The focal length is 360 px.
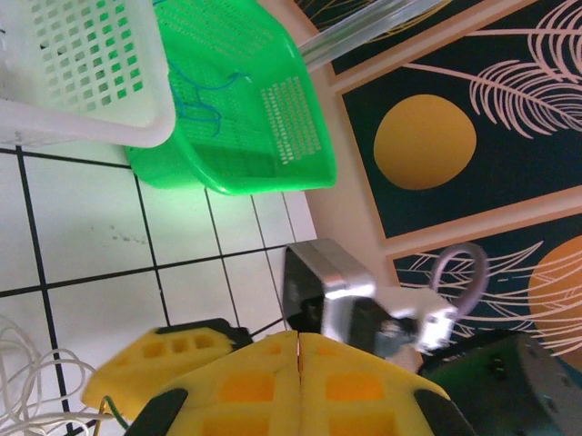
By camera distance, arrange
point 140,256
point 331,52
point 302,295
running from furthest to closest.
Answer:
1. point 331,52
2. point 140,256
3. point 302,295

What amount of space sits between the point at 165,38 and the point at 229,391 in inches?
18.44

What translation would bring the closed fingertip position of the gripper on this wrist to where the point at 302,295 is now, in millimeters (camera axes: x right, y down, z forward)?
(5, 2, 77)

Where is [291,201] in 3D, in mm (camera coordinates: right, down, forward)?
(4, -33, 636)

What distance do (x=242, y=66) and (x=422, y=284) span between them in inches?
19.66

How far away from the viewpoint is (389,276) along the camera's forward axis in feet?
2.298

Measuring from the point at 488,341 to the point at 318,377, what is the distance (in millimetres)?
159

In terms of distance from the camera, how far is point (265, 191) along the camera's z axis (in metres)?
0.365

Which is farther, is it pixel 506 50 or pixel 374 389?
pixel 506 50

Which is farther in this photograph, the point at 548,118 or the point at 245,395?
the point at 548,118

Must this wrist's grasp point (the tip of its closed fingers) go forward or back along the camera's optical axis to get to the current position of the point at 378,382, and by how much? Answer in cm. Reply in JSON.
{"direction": "back", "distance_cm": 2.5}

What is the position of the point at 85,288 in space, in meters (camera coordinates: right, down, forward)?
(-0.156, 0.052, 0.274)

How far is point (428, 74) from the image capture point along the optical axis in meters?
0.660

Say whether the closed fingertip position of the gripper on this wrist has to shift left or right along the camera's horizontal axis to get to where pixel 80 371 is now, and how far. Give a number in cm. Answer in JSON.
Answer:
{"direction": "left", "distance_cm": 15.0}

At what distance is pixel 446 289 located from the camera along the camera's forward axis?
65.2 centimetres

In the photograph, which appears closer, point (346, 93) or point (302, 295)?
point (302, 295)

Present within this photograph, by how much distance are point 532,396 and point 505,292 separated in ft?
1.744

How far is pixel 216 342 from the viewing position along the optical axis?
0.181m

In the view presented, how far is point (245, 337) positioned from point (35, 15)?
29.5 centimetres

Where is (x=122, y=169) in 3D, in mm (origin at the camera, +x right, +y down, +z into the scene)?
(-157, -48, 335)

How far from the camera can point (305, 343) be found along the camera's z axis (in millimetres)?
83

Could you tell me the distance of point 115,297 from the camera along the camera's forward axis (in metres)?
0.293

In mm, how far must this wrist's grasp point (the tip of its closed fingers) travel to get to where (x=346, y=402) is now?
33

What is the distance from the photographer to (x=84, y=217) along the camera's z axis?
0.949 ft

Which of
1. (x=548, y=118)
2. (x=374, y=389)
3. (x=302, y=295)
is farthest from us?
(x=548, y=118)

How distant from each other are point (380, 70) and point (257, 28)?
0.957ft

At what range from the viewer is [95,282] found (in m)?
0.282
